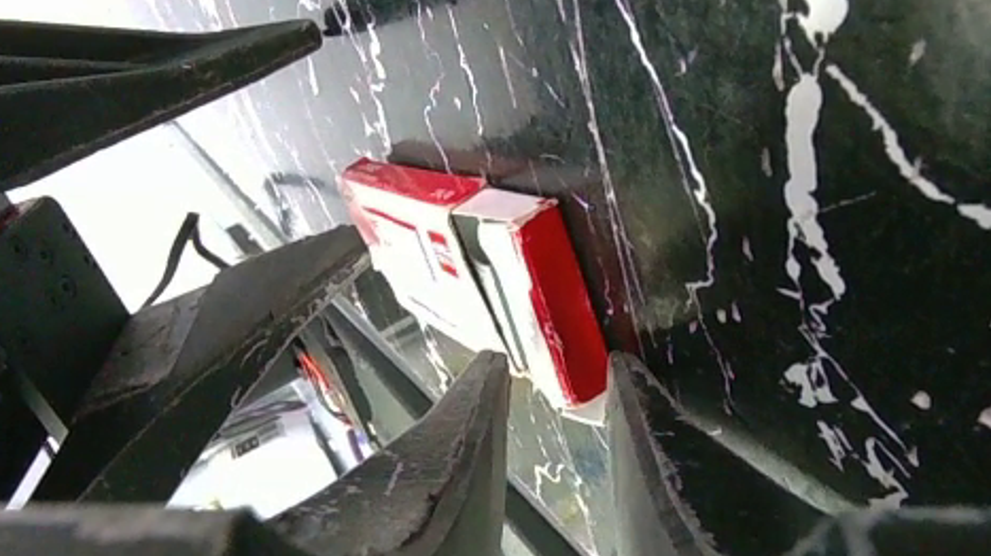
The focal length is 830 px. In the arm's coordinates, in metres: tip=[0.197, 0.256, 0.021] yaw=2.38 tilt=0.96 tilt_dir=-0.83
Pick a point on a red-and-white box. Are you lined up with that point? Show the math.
Red-and-white box: at (474, 255)
Where the gripper would land, going straight down: (563, 370)
Gap right in the image: about -0.025 m
Gap up in the image: about 0.009 m
Image right, in the arm's axes = (cos(yaw), sin(yaw)) = (cos(2.38), sin(2.38)) = (-0.724, 0.690)
Image up, in the arm's axes = (-sin(yaw), cos(yaw)) = (-0.690, -0.724)
Move = gap right * image right + gap up * image up = -0.025 * (-0.724, 0.690) + 0.009 * (-0.690, -0.724) = (0.012, -0.024) m
Goal = tip + move = (0.197, 0.256) + (0.012, -0.024) = (0.209, 0.232) m
Distance to move = sqrt(0.012^2 + (-0.024)^2) = 0.027 m
Lined up (within 0.02 m)? 0.027 >= 0.02, so no
